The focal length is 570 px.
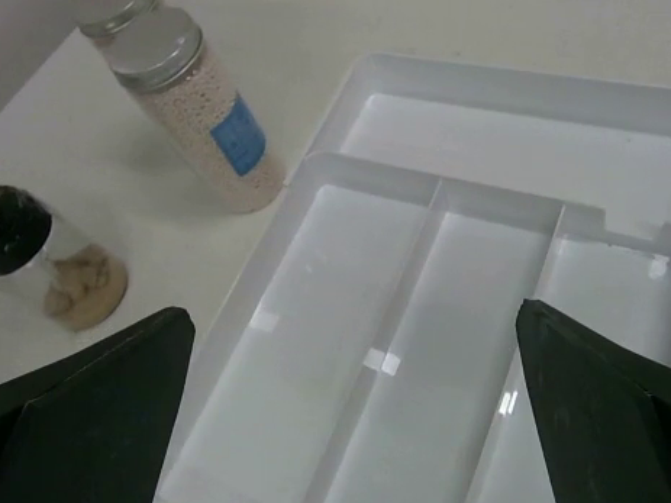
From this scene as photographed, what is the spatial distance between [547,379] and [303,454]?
0.249 metres

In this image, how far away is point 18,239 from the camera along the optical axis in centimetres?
36.7

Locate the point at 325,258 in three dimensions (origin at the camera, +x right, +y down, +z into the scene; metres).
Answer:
(-0.007, 0.005, 0.407)

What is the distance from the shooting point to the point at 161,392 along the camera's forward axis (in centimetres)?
13.1

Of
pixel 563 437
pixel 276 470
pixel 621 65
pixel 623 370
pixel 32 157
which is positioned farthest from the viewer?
pixel 32 157

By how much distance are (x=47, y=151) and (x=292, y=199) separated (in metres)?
0.305

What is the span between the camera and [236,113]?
0.388m

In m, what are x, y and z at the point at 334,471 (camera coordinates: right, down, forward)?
(-0.001, 0.127, 0.331)

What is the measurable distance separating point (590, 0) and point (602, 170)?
18.0 centimetres

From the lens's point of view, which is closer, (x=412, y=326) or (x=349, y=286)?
(x=412, y=326)

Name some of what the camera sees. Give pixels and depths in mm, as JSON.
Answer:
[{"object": "black-capped bottle", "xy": [15, 245], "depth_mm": 367}]

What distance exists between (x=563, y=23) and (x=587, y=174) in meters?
0.158

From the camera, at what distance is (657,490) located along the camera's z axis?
74 mm

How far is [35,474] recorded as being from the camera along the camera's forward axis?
8.4 cm

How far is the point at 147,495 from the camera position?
0.123m

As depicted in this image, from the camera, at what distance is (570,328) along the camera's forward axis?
0.380ft

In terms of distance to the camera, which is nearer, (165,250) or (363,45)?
(165,250)

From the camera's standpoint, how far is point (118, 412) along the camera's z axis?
0.361 feet
